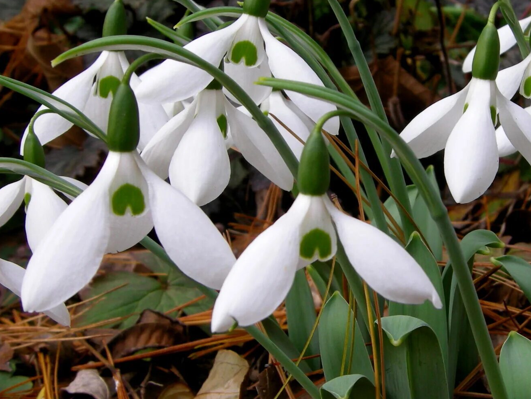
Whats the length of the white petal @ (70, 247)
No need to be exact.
around 3 cm

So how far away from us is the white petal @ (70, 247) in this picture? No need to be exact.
around 18 cm

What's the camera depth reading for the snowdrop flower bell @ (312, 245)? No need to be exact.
around 18 cm

